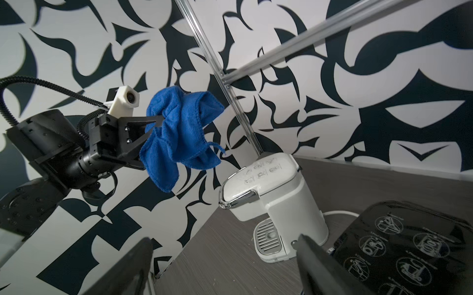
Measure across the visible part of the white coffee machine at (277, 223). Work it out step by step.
Physical size ~ 25.2 cm
Edges: (250, 165), (293, 256)
Apparent size = sqrt((293 - 250)**2 + (256 - 165)**2) = 101 px
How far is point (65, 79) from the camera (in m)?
0.49
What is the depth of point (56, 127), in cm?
25.5
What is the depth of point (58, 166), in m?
0.27
